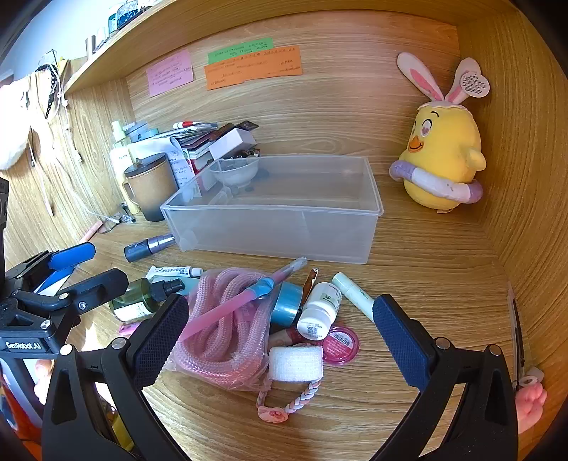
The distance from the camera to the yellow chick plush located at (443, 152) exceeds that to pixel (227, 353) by 8 centimeters.
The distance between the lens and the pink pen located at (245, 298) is 17 centimeters.
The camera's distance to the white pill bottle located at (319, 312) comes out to 16 centimeters.
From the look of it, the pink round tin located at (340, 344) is 16 centimeters from the camera.
